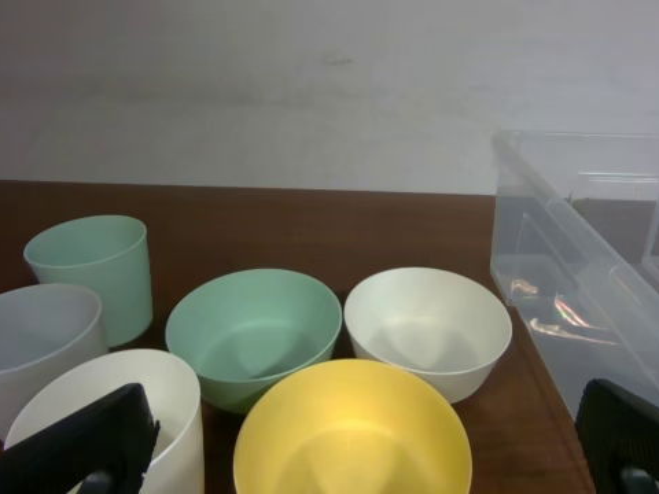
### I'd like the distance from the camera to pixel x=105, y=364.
23.1 centimetres

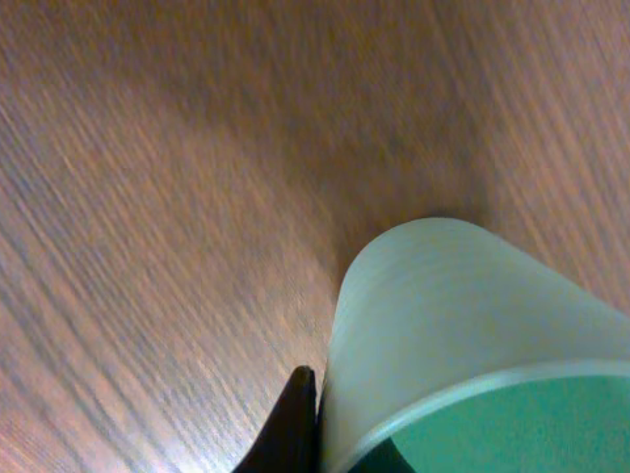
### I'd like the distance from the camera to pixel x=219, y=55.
12.3 centimetres

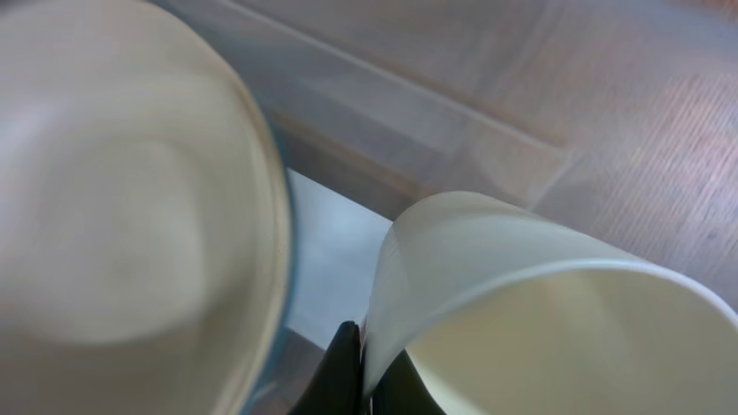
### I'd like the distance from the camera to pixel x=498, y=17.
20.5 centimetres

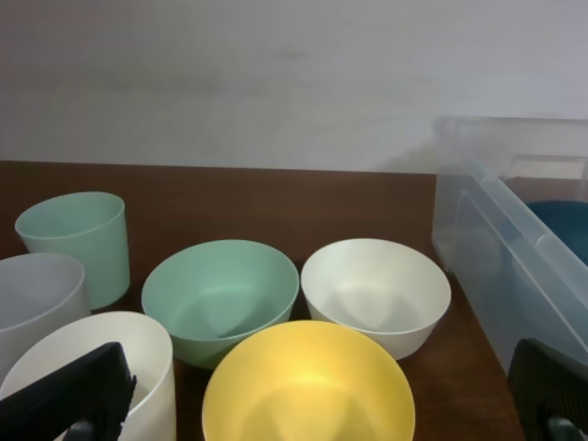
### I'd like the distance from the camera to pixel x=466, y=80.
54.1 centimetres

